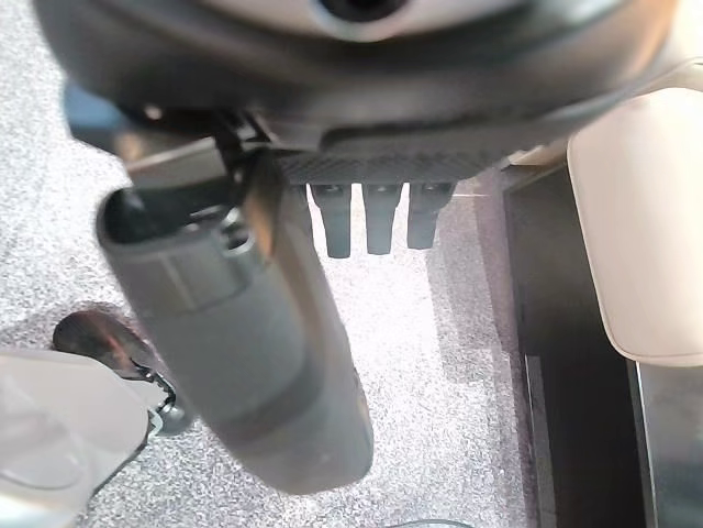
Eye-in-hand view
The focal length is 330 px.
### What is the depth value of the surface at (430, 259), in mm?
587 millimetres

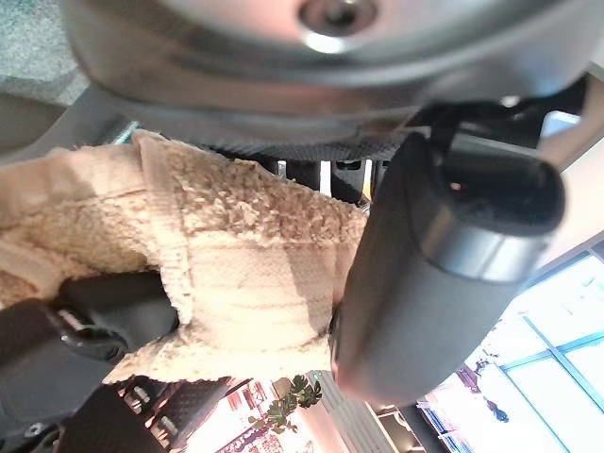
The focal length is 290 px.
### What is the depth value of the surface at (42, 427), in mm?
77 millimetres

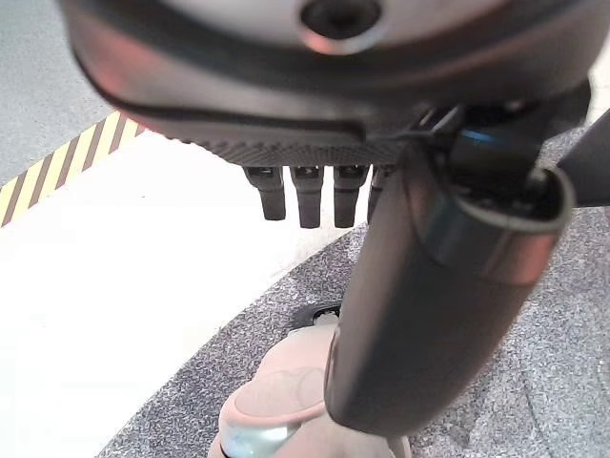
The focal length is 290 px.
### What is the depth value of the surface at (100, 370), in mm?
461 millimetres

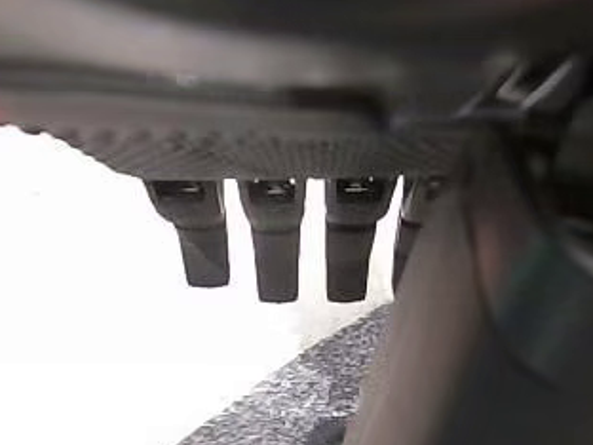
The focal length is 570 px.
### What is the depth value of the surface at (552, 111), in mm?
55 millimetres

